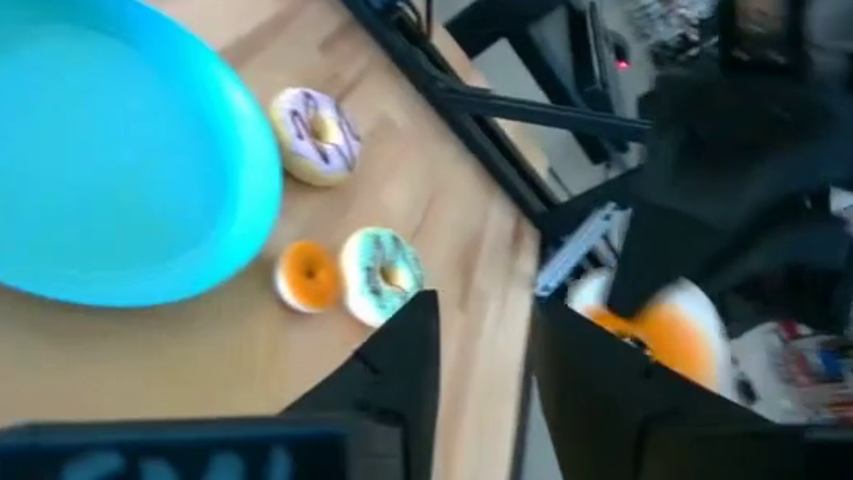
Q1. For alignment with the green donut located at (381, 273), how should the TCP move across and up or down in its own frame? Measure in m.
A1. The alignment correction needed for the green donut located at (381, 273) in the gripper frame is 0.061 meters left and 0.110 meters down.

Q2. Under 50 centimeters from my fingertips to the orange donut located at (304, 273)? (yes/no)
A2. yes

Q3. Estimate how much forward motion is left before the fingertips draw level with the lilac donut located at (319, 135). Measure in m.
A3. Approx. 0.301 meters.

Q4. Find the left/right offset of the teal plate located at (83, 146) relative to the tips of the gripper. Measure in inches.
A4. Close to 8.5 inches left.

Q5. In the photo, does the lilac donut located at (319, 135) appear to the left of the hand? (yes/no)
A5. yes

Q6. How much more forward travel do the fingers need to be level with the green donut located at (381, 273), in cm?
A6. I'd say 25.7 centimeters.

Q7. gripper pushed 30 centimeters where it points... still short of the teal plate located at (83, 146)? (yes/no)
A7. no

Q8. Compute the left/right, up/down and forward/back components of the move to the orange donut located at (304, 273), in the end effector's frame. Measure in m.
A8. Go 0.108 meters left, 0.093 meters down and 0.219 meters forward.

